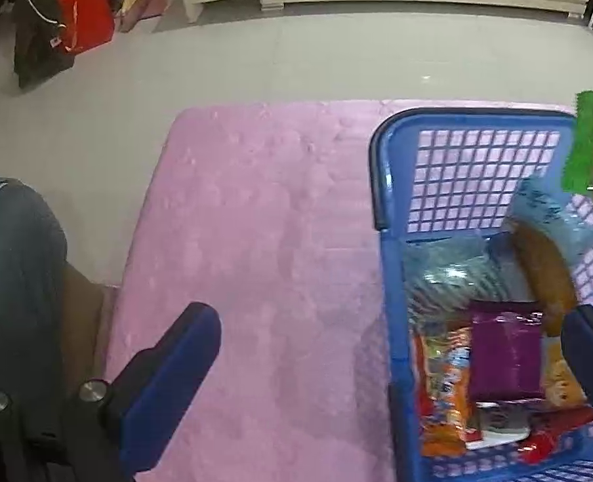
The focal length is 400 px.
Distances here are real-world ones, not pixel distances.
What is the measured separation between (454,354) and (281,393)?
12.5 centimetres

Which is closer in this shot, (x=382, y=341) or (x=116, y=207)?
(x=382, y=341)

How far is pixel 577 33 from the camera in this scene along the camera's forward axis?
3.786ft

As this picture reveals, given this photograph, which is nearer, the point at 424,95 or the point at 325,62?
the point at 424,95

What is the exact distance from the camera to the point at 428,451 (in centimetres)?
21.3

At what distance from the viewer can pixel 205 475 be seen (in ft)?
0.830

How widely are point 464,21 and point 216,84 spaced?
0.908 m

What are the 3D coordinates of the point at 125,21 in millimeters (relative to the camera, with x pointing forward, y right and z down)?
(1417, -778, -868)

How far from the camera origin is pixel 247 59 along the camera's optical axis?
3.926 ft

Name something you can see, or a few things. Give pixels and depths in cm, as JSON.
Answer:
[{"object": "blue basket", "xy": [474, 124], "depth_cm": 23.6}, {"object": "pink mat", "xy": [264, 246], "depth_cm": 34.6}]

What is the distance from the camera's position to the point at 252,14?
135.3 cm

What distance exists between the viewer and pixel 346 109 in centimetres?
42.2

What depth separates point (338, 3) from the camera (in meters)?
1.341

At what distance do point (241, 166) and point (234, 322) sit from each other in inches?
6.29

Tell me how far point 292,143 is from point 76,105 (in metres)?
1.183

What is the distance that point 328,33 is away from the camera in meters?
1.229

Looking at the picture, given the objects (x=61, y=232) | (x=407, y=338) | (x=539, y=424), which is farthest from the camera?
(x=61, y=232)

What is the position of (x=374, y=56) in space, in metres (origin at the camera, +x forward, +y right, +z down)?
(1.139, 0.226, -0.572)
